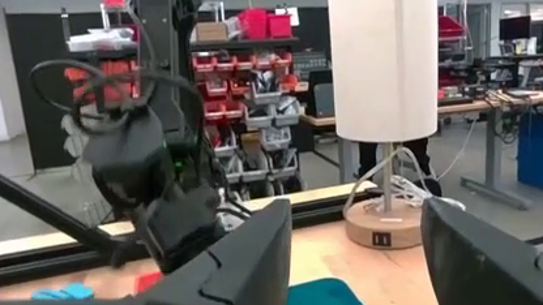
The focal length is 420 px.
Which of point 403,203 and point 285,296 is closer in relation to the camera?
point 285,296

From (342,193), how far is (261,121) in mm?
1485

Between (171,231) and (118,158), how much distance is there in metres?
0.07

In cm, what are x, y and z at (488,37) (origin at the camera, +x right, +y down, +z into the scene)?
(275.3, -146.3, 501.9)

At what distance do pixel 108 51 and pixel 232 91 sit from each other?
76.8 cm

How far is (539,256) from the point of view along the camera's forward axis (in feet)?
0.22

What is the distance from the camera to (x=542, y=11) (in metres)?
4.92

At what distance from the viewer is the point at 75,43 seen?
8.120 ft

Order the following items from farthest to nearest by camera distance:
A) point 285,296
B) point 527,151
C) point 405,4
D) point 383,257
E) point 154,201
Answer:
point 527,151
point 383,257
point 405,4
point 154,201
point 285,296

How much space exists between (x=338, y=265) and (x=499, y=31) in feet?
17.60

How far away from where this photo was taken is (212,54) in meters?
2.31

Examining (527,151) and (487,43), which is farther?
(487,43)

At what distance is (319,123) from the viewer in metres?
2.33

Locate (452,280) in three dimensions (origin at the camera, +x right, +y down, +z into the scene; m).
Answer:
(0.037, 0.027, 0.084)

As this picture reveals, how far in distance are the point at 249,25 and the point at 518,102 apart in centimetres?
186.5

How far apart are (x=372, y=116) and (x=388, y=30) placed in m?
0.12

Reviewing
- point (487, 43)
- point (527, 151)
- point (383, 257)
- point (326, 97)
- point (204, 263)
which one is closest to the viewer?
point (204, 263)

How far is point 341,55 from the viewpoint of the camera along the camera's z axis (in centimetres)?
60.9

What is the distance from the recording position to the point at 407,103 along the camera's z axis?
576mm

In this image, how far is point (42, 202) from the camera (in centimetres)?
64.5

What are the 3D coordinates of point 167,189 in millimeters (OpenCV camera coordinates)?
(-88, 32, 376)

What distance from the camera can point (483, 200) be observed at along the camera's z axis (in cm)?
300.9
